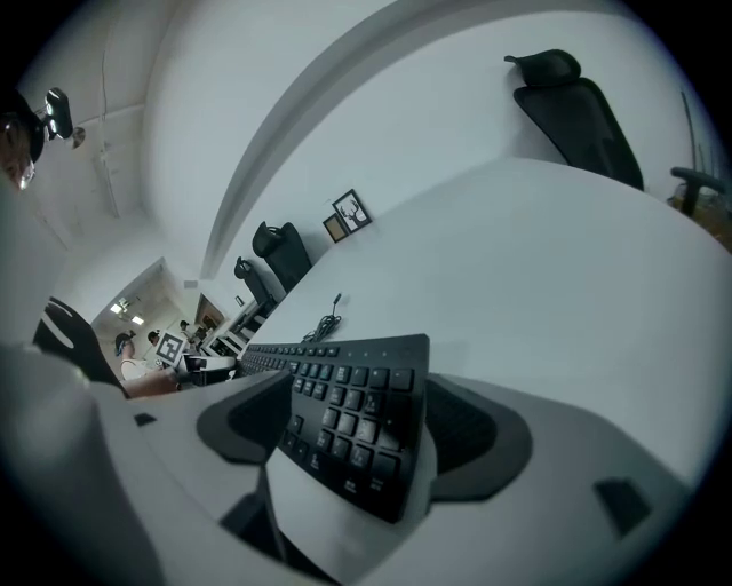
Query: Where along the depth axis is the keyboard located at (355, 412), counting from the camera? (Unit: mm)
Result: 115 mm
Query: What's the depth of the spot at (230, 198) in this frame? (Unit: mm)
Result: 943 mm
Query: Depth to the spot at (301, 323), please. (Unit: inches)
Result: 15.1 in
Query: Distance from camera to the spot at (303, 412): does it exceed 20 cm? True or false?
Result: False
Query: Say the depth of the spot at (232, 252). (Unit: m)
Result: 1.464 m
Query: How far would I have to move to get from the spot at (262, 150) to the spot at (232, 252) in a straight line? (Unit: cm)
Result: 110.6 cm
